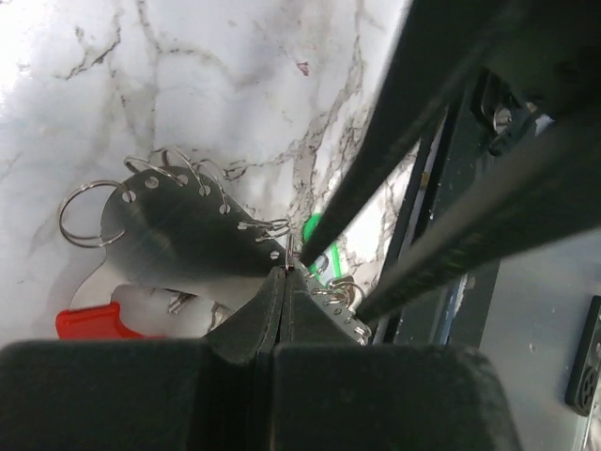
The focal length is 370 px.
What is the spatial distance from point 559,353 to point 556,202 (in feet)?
1.757

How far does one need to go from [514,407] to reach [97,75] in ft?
1.579

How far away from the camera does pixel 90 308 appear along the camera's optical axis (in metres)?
0.140

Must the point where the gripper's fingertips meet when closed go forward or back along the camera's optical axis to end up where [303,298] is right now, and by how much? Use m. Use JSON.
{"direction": "back", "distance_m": 0.041}

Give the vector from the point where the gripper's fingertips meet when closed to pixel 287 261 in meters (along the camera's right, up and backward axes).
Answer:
(0.000, 0.005, -0.007)

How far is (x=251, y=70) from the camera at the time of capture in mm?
175

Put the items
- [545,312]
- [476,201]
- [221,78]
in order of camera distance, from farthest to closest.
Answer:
[545,312]
[221,78]
[476,201]

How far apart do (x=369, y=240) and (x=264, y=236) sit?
104 mm

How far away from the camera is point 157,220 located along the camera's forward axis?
0.448 ft

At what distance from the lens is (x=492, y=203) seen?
7.1 cm

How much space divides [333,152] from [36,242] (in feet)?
0.485

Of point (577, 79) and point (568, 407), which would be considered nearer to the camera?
point (577, 79)

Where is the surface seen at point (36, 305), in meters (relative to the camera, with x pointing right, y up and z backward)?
(-0.096, -0.027, -0.131)

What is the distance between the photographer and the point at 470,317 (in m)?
0.322

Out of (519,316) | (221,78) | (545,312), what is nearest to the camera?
(221,78)

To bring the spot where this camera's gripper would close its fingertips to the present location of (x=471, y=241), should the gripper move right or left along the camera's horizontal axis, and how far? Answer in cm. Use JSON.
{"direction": "right", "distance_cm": 4.0}

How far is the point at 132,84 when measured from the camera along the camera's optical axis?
0.144m

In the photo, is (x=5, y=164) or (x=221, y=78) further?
(x=221, y=78)

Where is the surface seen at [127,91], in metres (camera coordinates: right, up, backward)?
(-0.069, 0.054, -0.143)

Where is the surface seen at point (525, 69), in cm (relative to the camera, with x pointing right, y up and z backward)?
(6.0, 4.3, -9.8)

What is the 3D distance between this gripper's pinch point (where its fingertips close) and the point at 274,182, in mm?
59

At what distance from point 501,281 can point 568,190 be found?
1.107 ft

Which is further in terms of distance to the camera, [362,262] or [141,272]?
[362,262]

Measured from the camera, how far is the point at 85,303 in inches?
5.48

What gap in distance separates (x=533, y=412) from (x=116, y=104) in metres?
0.535

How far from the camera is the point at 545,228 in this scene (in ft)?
0.209

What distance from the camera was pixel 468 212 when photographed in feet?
0.270
